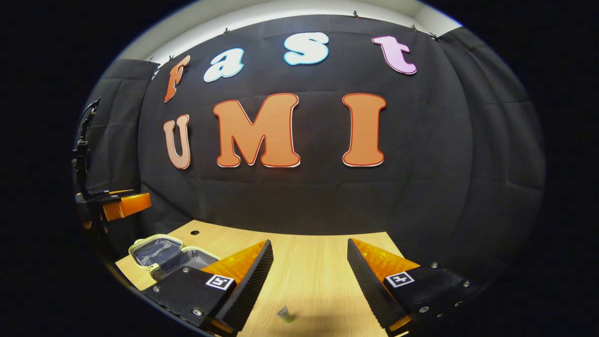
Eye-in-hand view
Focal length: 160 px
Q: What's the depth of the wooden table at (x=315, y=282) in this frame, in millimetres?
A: ~390 millimetres
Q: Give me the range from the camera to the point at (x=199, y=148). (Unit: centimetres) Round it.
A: ~64 centimetres
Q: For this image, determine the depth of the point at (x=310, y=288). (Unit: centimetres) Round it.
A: ~36 centimetres
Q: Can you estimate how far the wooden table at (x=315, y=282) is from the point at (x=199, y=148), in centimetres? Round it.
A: ~76 centimetres
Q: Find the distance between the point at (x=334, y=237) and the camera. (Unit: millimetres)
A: ~654 millimetres
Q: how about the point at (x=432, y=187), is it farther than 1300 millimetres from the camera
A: no
